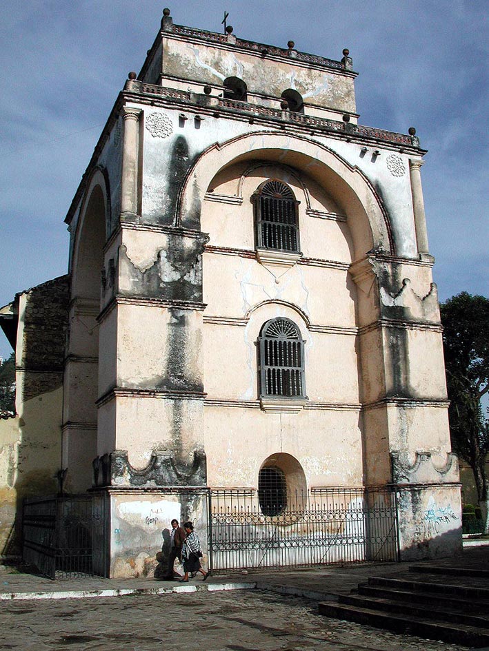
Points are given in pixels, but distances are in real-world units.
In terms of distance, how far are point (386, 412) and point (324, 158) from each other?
6.45 m

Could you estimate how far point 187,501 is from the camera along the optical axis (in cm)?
1391

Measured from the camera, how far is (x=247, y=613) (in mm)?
9656

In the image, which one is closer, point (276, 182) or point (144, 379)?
point (144, 379)

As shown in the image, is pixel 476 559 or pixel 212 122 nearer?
pixel 476 559

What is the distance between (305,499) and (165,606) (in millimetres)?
6320

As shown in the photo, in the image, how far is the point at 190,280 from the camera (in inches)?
599

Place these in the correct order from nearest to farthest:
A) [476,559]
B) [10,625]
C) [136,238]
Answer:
[10,625], [476,559], [136,238]

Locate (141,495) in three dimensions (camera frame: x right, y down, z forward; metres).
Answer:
(-1.96, 3.25, 13.58)

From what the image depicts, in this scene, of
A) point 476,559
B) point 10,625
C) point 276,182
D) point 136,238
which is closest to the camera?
point 10,625

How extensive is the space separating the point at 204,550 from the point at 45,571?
3.51 m

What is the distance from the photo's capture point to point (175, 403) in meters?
14.4

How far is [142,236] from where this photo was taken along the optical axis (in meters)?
15.1

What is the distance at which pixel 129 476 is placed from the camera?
1359cm

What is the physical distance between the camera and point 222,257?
16984 mm

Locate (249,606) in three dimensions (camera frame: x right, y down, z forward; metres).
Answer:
(0.07, 4.05, 10.23)

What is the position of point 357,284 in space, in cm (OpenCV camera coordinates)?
(288, -103, 1808)

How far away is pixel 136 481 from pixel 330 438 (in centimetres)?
523

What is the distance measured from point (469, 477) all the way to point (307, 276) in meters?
27.7

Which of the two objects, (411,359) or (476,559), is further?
(411,359)

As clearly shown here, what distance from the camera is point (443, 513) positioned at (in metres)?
16.2

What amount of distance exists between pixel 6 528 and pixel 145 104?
431 inches

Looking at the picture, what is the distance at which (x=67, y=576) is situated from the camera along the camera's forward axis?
13.5m
